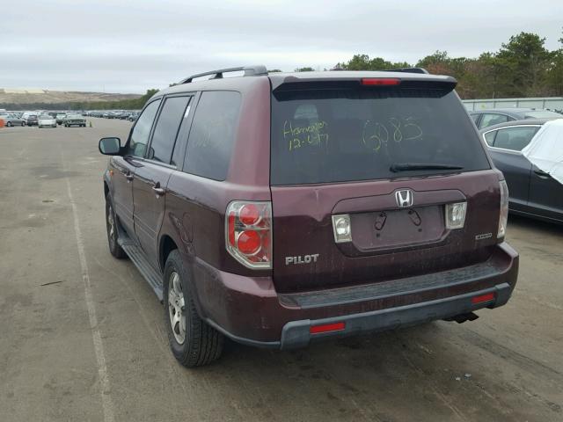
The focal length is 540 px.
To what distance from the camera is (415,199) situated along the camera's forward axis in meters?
3.07

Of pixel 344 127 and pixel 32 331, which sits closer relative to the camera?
pixel 344 127

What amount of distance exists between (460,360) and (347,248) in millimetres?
1493

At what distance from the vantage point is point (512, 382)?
3.48 meters

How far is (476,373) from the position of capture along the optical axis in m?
3.61

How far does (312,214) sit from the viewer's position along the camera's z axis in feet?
9.38

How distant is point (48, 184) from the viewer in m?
12.7

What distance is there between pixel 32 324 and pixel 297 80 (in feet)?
10.1

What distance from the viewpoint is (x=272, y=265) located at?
2.85m

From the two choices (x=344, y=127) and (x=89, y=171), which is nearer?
(x=344, y=127)

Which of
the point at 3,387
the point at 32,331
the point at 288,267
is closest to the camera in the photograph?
the point at 288,267

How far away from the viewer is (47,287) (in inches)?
211

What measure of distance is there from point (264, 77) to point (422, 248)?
4.38 ft

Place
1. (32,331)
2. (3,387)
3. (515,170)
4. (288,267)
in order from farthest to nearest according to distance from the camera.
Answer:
1. (515,170)
2. (32,331)
3. (3,387)
4. (288,267)

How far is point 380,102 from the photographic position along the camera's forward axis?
3238 mm

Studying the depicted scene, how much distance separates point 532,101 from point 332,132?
28.2m

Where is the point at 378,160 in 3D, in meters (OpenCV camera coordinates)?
(0.56, -0.29, 3.12)

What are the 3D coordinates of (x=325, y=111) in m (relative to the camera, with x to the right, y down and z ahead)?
(0.25, -0.57, 3.08)

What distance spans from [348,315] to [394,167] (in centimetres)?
89

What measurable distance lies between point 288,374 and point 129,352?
3.94 ft

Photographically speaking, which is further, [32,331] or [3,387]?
[32,331]

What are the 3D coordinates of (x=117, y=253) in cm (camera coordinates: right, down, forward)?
(-191, 50, 630)

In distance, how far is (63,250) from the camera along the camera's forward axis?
6.77 metres
